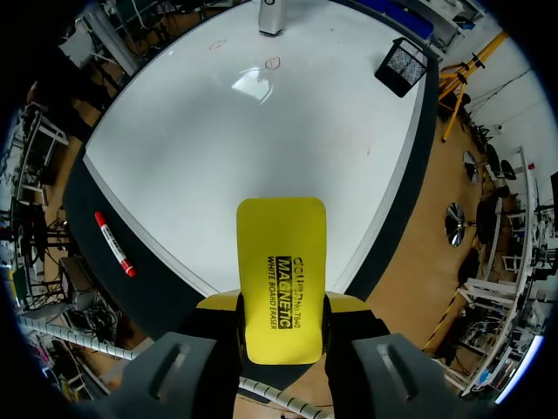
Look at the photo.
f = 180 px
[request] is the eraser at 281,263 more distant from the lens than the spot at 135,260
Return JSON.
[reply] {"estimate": false}
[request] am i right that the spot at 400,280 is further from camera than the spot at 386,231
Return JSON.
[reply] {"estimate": true}
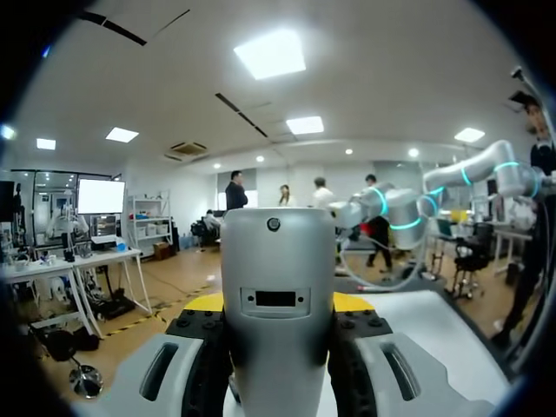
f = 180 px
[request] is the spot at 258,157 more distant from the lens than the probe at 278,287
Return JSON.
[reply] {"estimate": true}
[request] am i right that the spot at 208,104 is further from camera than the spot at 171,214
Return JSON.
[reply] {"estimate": false}
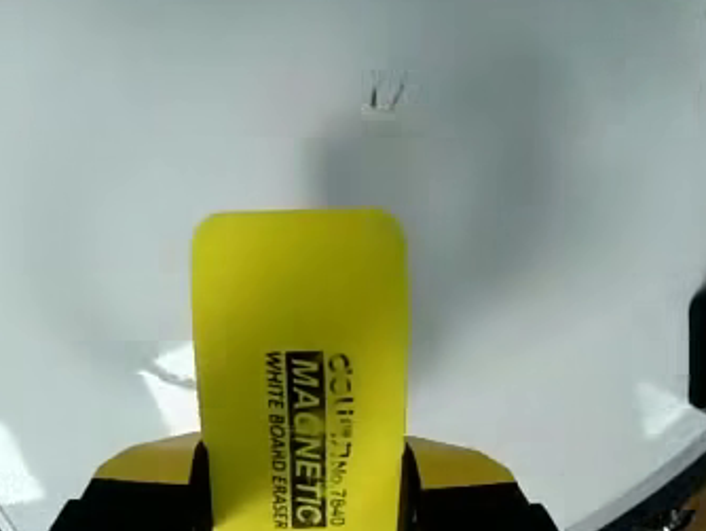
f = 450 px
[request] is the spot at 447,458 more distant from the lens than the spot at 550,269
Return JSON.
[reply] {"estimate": false}
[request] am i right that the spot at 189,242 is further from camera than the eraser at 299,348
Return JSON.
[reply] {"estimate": true}
